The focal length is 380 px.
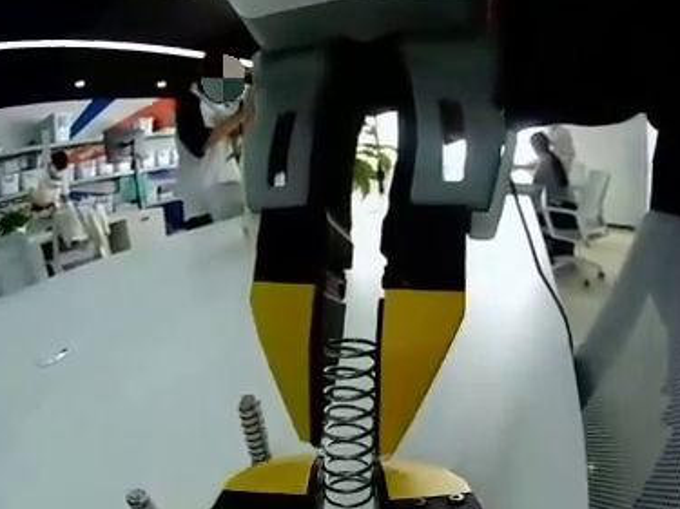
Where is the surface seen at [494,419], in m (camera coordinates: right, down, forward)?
(0.118, 0.122, 0.254)

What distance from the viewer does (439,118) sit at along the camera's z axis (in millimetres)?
103

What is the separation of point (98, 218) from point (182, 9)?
2.060 m

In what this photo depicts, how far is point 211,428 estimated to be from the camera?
0.869 ft

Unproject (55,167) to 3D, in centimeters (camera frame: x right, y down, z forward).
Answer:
(-285.7, -96.2, 302.3)

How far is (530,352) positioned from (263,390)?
264 mm

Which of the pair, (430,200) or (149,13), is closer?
(430,200)

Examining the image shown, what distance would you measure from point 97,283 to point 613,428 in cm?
93.5

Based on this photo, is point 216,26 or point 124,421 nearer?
point 124,421

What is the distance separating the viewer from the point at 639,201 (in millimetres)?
3642

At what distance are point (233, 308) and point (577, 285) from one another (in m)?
2.812

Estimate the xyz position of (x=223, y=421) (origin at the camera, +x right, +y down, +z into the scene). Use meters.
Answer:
(-0.093, 0.132, 0.274)

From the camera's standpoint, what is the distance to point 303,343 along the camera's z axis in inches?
3.85

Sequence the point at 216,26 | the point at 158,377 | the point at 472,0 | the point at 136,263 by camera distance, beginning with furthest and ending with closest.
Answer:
1. the point at 216,26
2. the point at 136,263
3. the point at 158,377
4. the point at 472,0

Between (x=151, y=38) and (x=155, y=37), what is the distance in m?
0.040

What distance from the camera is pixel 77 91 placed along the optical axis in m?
3.283

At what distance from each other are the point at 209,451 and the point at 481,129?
0.861ft

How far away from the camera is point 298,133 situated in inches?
4.45

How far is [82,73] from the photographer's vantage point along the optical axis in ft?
10.650

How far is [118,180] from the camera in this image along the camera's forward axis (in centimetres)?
345.7

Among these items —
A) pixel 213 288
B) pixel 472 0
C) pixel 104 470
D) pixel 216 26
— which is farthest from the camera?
pixel 216 26

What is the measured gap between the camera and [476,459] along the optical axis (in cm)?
21.6

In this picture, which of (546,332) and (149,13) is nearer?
(546,332)
